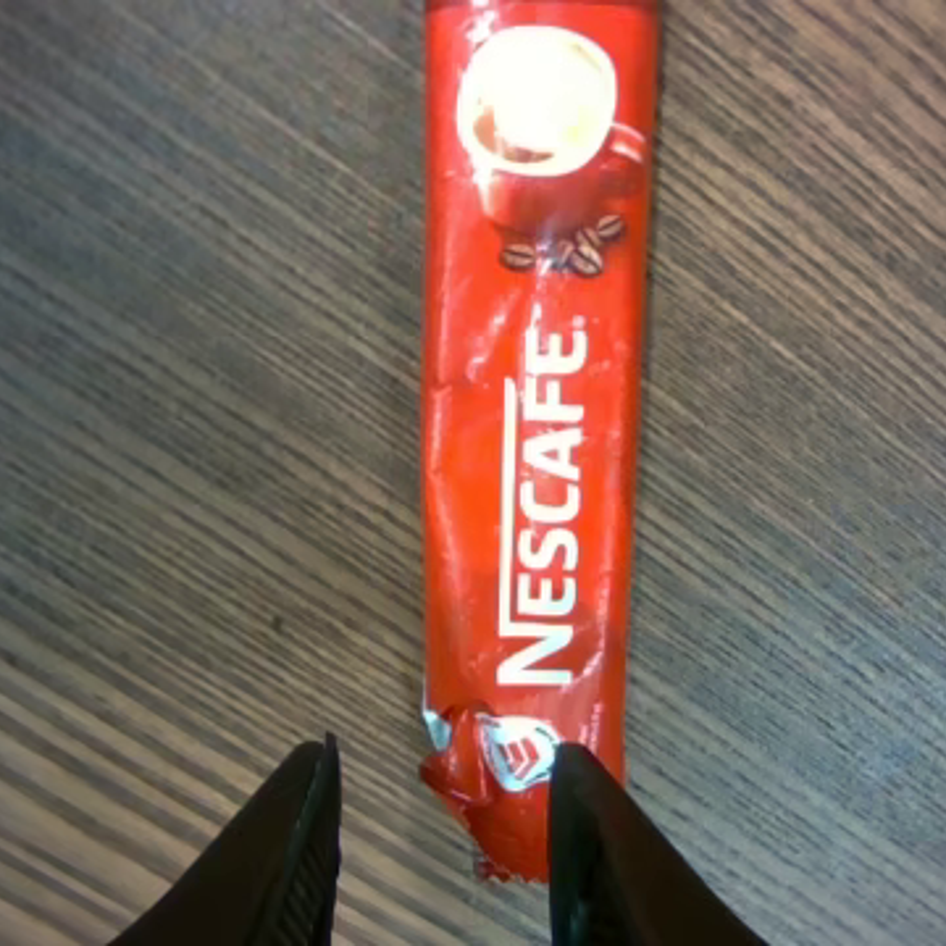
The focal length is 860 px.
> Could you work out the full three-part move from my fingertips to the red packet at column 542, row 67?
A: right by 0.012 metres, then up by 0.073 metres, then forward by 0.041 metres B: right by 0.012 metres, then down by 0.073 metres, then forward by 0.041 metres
A
